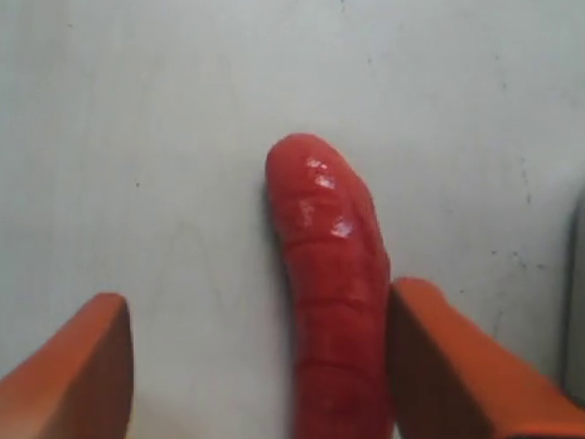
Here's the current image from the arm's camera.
**What is the forward (approach-axis) distance from the jaw tips to the sausage at [333, 307]? In mm, please. Roughly is fine. Just the number.**
40

**What's the left-right separation from the fingertips to the sausage at [333, 307]? In mm, please. Roughly is fine.**
right 20

